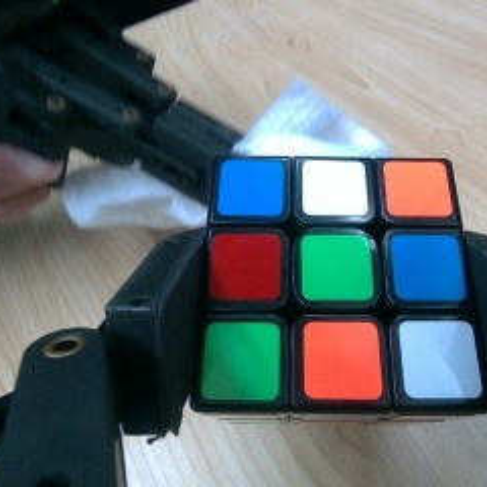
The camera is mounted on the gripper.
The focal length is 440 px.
If y coordinates were measured upward from the bottom edge of the photo, which of the cube seen at (x=335, y=285) or the wipe would have the smaller y?
A. the wipe
B. the cube

B.

If the only one of the wipe and the cube seen at (x=335, y=285) left unmoved is the one nearest the lens, is the cube seen at (x=335, y=285) left unmoved?
A. no
B. yes

B.

Is the left half of the image free of the cube seen at (x=335, y=285)?
A. yes
B. no

A.

If a hook dragged the cube seen at (x=335, y=285) horizontally until it reached the nearer side edge of the picture, would it move right or left?
A. left
B. right

B.

